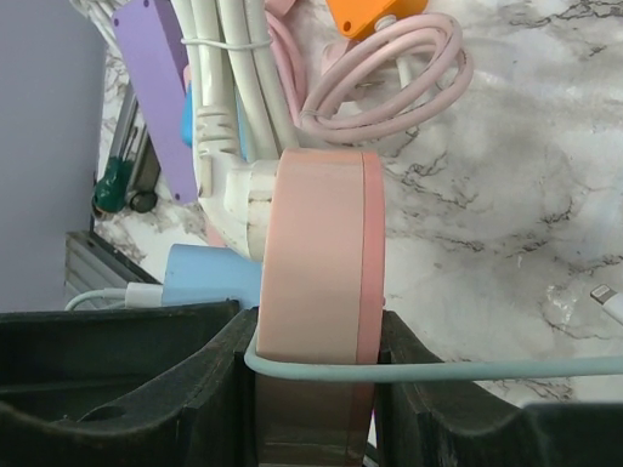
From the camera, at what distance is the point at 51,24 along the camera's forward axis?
1.787 ft

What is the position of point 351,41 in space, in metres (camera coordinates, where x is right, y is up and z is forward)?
(0.025, 0.119, 0.301)

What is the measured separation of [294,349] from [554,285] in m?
0.20

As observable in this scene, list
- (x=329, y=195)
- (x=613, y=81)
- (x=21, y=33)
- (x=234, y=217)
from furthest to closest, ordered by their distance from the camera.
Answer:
(x=21, y=33) → (x=613, y=81) → (x=234, y=217) → (x=329, y=195)

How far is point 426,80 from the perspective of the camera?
0.23 metres

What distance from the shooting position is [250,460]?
11.1 centimetres

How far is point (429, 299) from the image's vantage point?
0.997 feet

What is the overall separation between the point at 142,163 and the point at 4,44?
0.20 metres

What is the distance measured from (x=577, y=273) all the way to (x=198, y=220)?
32.9 cm

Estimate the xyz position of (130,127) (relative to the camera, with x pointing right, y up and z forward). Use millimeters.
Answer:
(-187, 109, 511)

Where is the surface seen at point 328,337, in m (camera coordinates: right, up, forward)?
(0.004, -0.024, 0.109)

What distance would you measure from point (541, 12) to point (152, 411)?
0.874 feet

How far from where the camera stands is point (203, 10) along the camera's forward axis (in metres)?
0.15

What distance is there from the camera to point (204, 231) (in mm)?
454

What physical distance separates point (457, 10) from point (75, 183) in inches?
20.73

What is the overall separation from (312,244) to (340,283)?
1.1 centimetres

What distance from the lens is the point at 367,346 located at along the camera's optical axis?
0.11 meters

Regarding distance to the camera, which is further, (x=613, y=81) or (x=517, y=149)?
(x=517, y=149)

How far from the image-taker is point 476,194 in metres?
0.28

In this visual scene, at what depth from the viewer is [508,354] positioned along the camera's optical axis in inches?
10.72

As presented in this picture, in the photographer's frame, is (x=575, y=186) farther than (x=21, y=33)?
No

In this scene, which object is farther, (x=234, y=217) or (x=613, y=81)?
(x=613, y=81)

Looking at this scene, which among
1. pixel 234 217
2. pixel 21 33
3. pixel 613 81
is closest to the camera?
pixel 234 217
